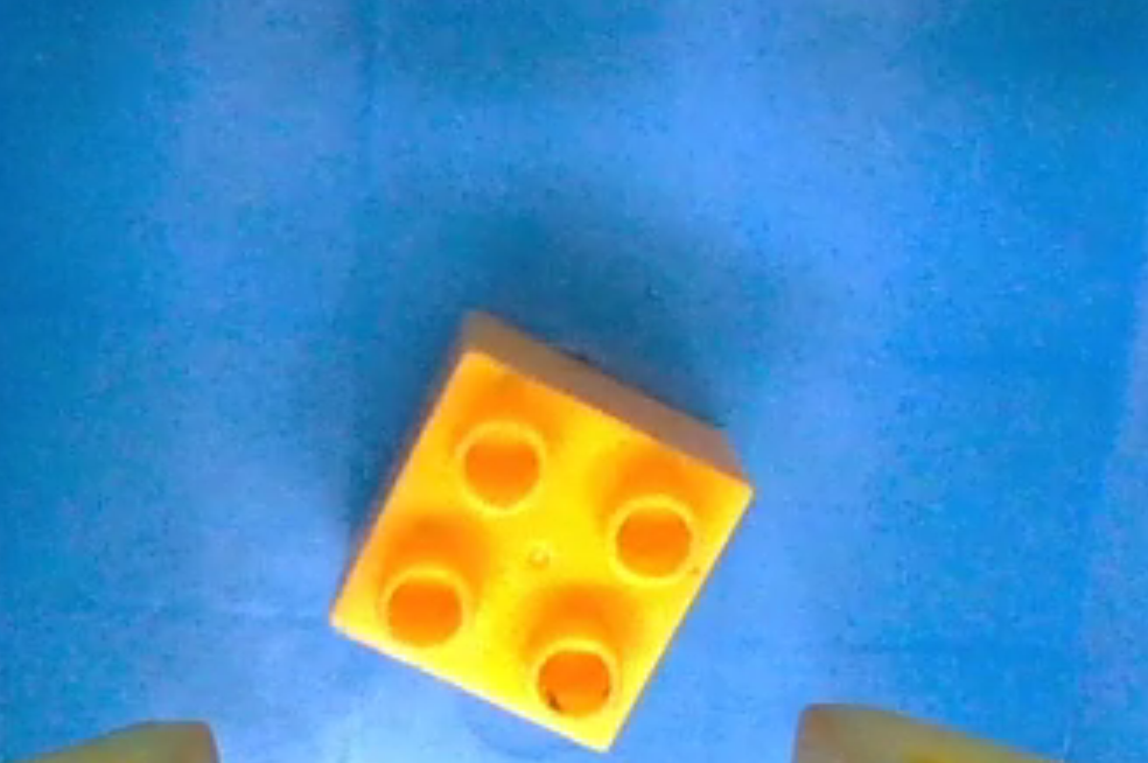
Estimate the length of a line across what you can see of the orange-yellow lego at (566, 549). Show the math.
Real size ≈ 3.2 cm
Edge pixels: (400, 466), (688, 610)
Size in the image = sqrt((688 - 400)^2 + (610 - 466)^2) = 322 px
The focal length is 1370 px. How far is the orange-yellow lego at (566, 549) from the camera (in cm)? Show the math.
Distance = focal length * real size / size in the image = 1370 * 3.2 / 322 = 13.6 cm
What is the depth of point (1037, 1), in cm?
14.2
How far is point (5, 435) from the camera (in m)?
0.152
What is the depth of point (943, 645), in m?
0.157
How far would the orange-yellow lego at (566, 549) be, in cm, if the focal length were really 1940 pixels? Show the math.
Distance = focal length * real size / size in the image = 1940 * 3.2 / 322 = 19.3 cm
